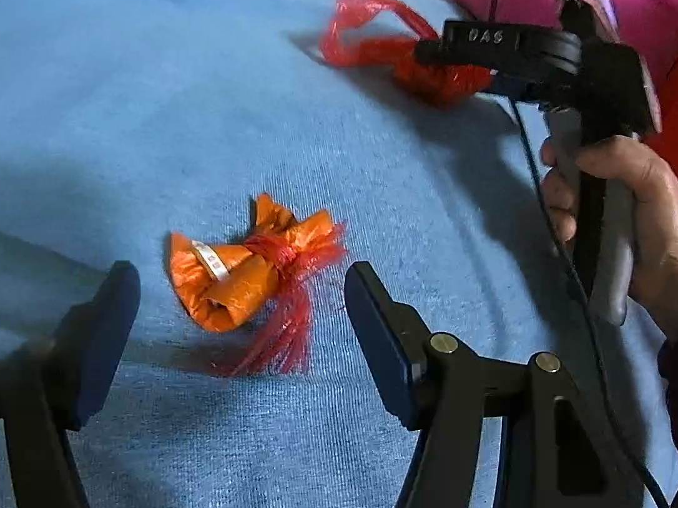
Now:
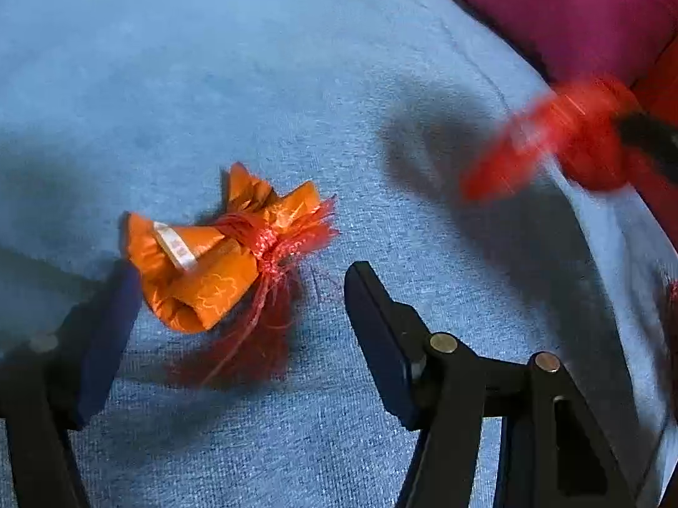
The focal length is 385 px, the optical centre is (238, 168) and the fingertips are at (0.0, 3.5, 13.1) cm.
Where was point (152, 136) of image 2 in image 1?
[194, 166]
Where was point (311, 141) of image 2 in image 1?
[333, 170]
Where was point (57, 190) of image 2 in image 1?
[110, 211]
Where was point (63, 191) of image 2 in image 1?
[116, 211]
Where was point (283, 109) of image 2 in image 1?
[308, 142]
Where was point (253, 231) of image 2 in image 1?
[275, 248]
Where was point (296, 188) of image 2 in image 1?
[313, 214]
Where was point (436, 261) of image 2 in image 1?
[443, 274]
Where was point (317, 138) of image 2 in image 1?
[338, 167]
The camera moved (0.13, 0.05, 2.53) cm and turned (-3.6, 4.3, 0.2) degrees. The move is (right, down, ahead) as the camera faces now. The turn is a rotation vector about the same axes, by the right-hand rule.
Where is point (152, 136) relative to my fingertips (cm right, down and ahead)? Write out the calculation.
Match in image 1: (194, 166)
Lens distortion: too large to triangulate
Depth: about 16.6 cm
Right of the camera = (x - centre x) * depth / focal length = (152 - 238) * 16.6 / 385 = -3.7 cm
Down from the camera = (y - centre y) * depth / focal length = (136 - 168) * 16.6 / 385 = -1.4 cm
Offset = (right, down, depth) - fingertips = (-3.7, -1.4, 16.6) - (0.0, 3.5, 13.1) = (-3.7, -4.9, 3.5) cm
Between the fingers? no
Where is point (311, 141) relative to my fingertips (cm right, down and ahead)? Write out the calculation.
Match in image 1: (333, 170)
Lens distortion: small
Corrected for the turn = (333, 170) rotated by (3.6, -4.3, -0.2) degrees = (303, 146)
Disparity in x = 303 - 311 = -8 px, too small to triangulate
Depth: about 18.4 cm
Right of the camera = (x - centre x) * depth / focal length = (311 - 238) * 18.4 / 385 = 3.5 cm
Down from the camera = (y - centre y) * depth / focal length = (141 - 168) * 18.4 / 385 = -1.3 cm
Offset = (right, down, depth) - fingertips = (3.5, -1.3, 18.4) - (0.0, 3.5, 13.1) = (3.5, -4.8, 5.3) cm
Between the fingers? no
